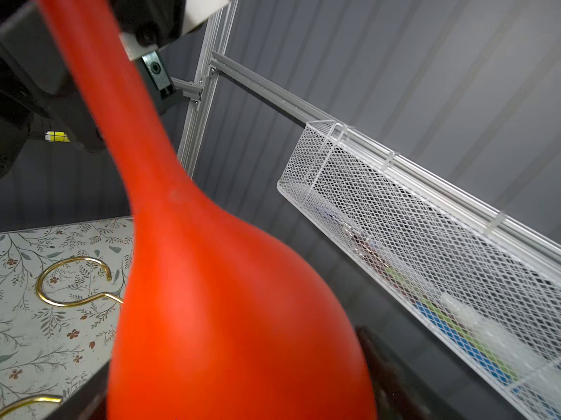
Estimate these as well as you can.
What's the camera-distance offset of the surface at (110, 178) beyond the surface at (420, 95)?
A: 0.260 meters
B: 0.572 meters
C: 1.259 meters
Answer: A
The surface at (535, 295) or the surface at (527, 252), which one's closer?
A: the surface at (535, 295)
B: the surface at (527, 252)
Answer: A
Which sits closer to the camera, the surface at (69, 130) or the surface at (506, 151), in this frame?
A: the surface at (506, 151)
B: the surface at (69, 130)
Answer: B
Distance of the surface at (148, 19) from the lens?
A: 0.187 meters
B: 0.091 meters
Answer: B
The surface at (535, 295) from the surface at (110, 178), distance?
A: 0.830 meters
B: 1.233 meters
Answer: A
